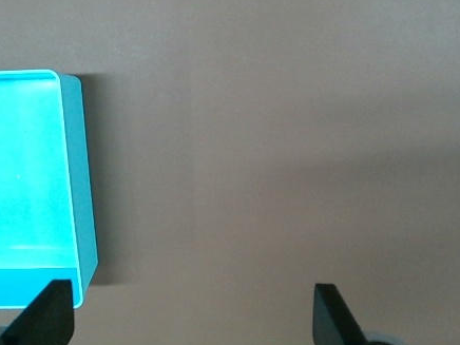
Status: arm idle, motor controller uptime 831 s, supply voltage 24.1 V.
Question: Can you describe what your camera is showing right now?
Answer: I see a plain grey-brown surface with a bright blue plastic container at the left, partly cut off by the edge of the view. Two dark gripper fingers reach in from the bottom, and most of the surface is bare.

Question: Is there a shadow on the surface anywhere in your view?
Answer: Yes, there is a shadow on the surface.

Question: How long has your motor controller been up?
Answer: 831 s

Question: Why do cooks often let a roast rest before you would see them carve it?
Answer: Resting helps the meat hold on to more of its juices when it is cut.

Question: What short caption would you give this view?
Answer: Blue container on a bare surface

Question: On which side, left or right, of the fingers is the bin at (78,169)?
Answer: It's left for the bin at (78,169).

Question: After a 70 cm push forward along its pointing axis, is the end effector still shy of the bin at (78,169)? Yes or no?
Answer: no

